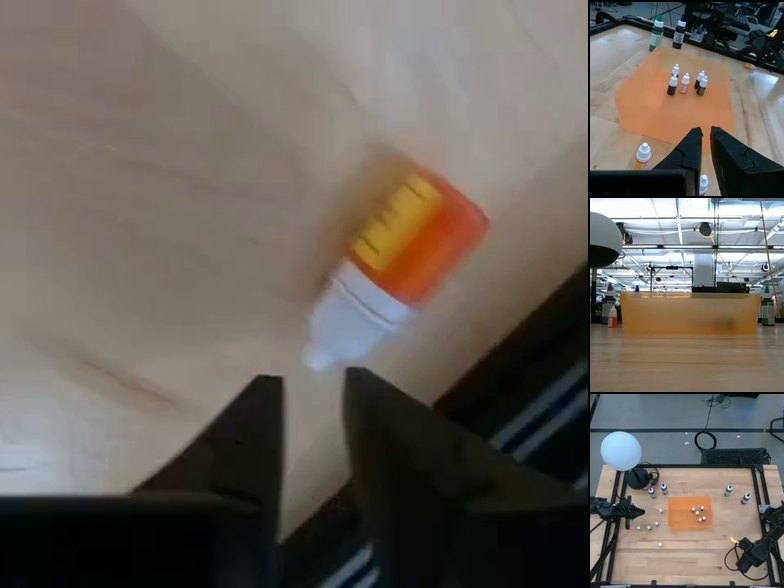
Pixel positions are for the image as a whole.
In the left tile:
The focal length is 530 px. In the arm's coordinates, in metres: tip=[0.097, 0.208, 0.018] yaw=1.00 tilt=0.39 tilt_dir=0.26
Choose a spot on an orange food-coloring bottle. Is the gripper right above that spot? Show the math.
Orange food-coloring bottle: pixel (400, 258)
Where the gripper would land: (282, 328)
Gap right in the picture ≈ 0.021 m
Gap up in the picture ≈ 0.022 m
Picture right, in the arm's axes = (cos(yaw), sin(yaw)) = (cos(1.00), sin(1.00)) = (0.540, 0.841)
Picture up, in the arm's axes = (-sin(yaw), cos(yaw)) = (-0.841, 0.540)
Move = gap right · picture right + gap up · picture up = 0.021 · (0.540, 0.841) + 0.022 · (-0.841, 0.540) = (-0.007, 0.030) m
Target = tip + move = (0.097, 0.208) + (-0.007, 0.030) = (0.090, 0.238) m
Distance to move = √((-0.007)² + 0.030²) = 0.031 m
Lined up (within 0.02 m)? 0.031 ≥ 0.02, so no
